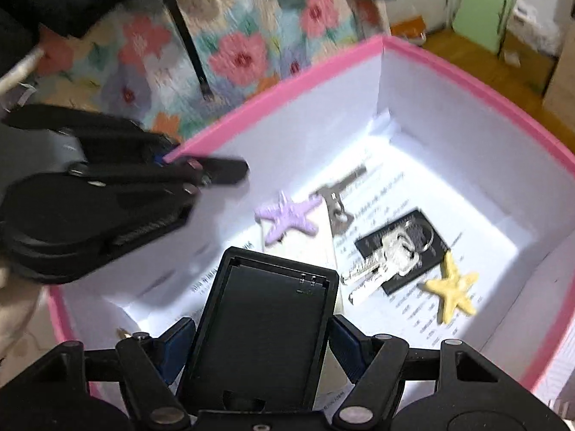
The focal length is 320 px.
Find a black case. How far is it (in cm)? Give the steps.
Location: (265, 331)
Opposite edges: (197, 326), (322, 356)
Size in pixels = √((322 − 197)² + (356 − 326)²) = 129 px
Real size ≈ 5.2 cm
Distance = focal length × real size / size in pixels = 320 × 5.2 / 129 = 12.9 cm
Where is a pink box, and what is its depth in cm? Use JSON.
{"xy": [492, 95], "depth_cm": 14.7}
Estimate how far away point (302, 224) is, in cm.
22.8
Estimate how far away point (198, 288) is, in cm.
24.2
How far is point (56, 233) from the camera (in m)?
0.09
